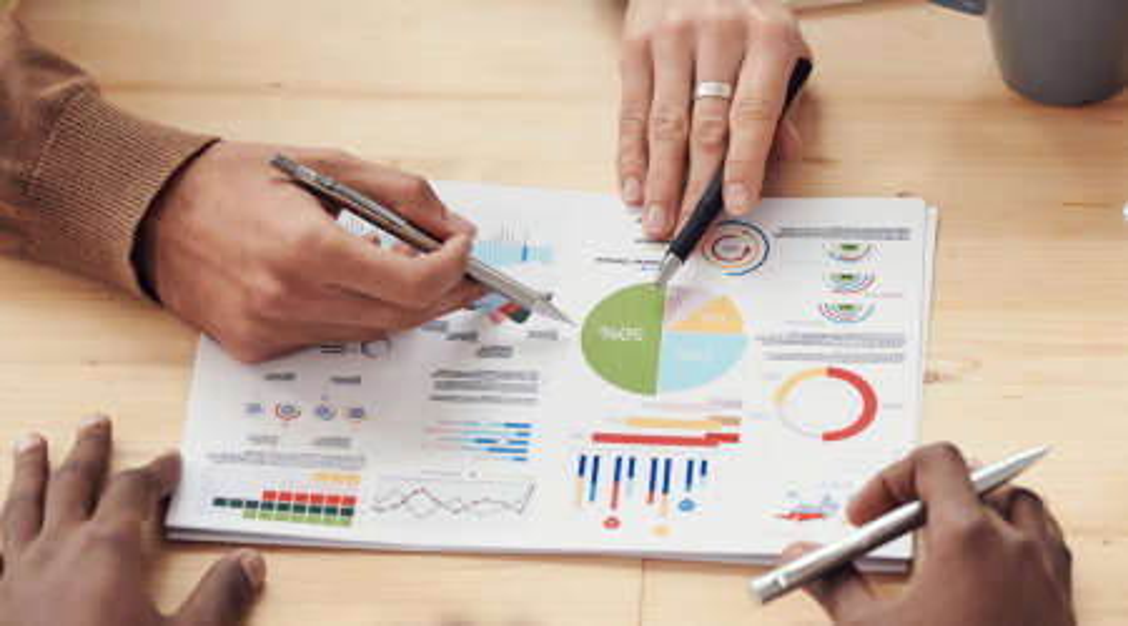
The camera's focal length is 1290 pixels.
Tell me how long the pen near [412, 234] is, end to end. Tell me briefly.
13.6cm or so.
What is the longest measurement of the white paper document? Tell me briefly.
Probably 29.8cm.
